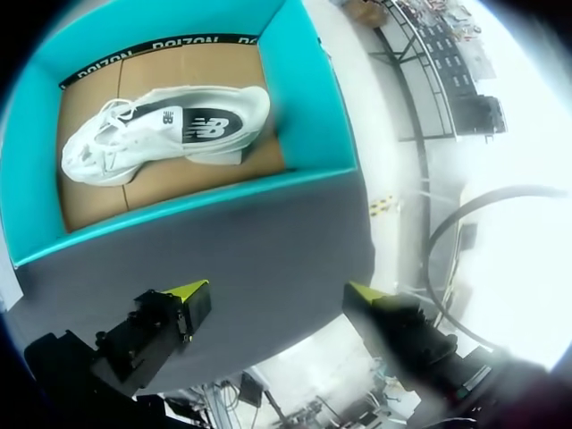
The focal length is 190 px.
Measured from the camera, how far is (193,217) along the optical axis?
258 mm

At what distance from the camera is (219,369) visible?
302mm

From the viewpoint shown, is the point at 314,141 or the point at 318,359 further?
the point at 318,359

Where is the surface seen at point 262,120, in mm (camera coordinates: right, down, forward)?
(-18, -96, 172)

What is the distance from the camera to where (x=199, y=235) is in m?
0.265

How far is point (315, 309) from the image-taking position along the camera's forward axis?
39.0cm

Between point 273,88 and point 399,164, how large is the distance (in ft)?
6.659

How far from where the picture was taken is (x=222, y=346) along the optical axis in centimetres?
30.0

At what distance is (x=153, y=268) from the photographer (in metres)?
0.236

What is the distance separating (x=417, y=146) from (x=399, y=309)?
2.716 m

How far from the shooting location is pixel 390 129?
162.4cm

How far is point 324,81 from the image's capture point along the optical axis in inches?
6.58

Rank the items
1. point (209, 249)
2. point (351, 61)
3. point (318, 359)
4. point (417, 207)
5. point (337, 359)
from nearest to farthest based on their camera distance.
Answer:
1. point (209, 249)
2. point (351, 61)
3. point (318, 359)
4. point (337, 359)
5. point (417, 207)

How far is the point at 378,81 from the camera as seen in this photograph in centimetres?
149.6

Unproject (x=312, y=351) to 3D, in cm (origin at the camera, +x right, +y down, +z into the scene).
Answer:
(33.9, 143.1, 159.1)

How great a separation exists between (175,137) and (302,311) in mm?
391

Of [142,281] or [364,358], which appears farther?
[364,358]

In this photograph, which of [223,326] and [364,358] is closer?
[223,326]

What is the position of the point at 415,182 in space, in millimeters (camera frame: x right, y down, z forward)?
(1739, -422, 1953)

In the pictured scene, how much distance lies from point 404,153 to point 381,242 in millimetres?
1093

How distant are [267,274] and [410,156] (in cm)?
239.3

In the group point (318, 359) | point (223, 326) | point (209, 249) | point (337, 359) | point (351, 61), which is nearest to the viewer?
point (209, 249)

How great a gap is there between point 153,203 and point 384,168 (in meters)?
1.900
